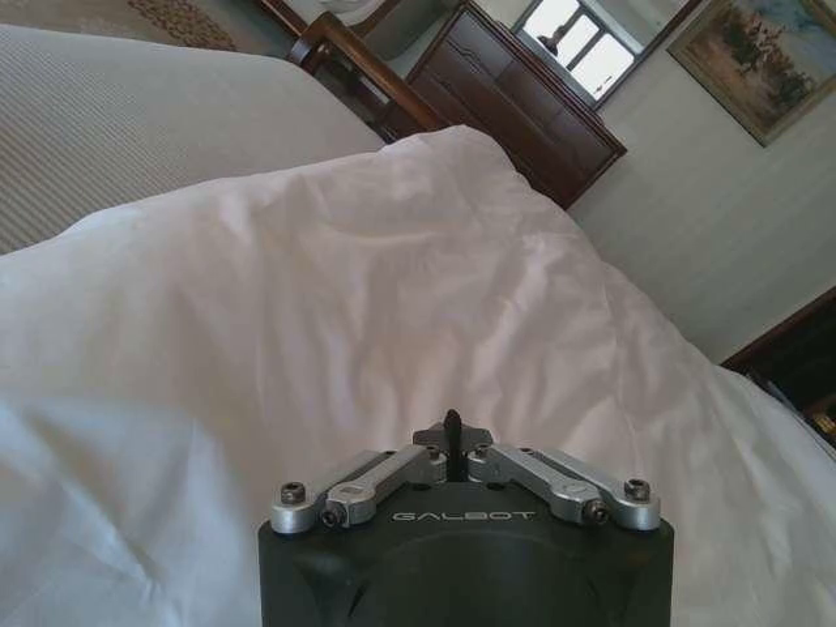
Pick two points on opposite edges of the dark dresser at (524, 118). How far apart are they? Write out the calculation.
Actual size ≈ 112.3 cm
Opposite edges: (436, 38), (593, 181)
Size in pixels = √((593 - 436)² + (181 - 38)²) = 212 px
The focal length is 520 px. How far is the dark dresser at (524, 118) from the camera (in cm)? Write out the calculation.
Distance from the camera = focal length · actual size / size in pixels = 520 · 112.3 / 212 = 275.5 cm
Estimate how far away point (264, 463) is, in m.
0.25
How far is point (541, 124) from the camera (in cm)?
271.7
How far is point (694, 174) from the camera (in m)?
3.06
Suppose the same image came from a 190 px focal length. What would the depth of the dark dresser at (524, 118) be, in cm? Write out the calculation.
Distance from the camera = focal length · actual size / size in pixels = 190 · 112.3 / 212 = 100.6 cm
